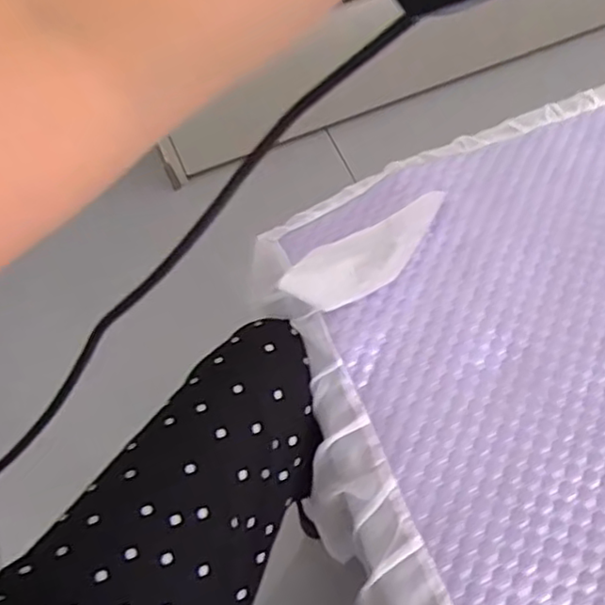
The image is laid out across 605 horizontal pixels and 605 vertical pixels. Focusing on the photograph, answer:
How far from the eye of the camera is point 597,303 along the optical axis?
637 millimetres

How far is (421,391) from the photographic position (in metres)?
0.614

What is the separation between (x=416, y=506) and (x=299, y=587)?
137.7 cm

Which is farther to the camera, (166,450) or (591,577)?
(166,450)

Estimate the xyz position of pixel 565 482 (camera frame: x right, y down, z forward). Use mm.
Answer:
(232, 158, 550)

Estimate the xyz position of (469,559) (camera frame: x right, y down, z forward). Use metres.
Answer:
(0.142, 0.215, 0.539)

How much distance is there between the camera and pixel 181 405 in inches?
24.69

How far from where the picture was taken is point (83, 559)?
0.542 meters

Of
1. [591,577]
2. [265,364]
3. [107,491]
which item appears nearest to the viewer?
[591,577]

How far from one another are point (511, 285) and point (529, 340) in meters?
0.063

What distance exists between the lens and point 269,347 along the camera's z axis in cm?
66.0

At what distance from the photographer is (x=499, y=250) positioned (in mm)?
676

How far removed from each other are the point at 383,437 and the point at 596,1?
1351 mm

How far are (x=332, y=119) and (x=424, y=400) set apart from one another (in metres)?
1.052

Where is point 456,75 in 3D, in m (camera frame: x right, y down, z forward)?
(0.374, -0.542, 1.526)

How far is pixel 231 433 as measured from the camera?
1.982 ft

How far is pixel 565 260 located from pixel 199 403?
39.3 cm

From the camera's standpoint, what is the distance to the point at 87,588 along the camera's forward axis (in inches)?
20.79

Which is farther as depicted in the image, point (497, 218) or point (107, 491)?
point (497, 218)

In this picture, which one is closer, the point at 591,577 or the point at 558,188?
the point at 591,577

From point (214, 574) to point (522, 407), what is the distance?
0.304m

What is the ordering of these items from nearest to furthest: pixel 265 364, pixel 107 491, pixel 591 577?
1. pixel 591 577
2. pixel 107 491
3. pixel 265 364

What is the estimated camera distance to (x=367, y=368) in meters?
0.635
